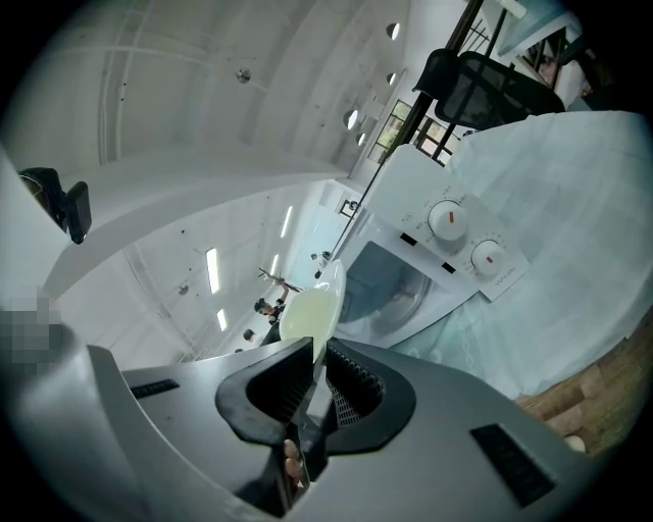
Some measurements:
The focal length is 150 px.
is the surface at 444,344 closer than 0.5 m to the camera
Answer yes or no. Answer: Yes
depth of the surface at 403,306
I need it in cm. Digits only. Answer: 34.1
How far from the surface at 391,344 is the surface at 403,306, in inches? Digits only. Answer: 3.9
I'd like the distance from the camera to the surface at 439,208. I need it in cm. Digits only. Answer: 13.0
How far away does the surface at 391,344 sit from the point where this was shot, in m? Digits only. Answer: 0.337
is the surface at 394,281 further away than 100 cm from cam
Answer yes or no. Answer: No
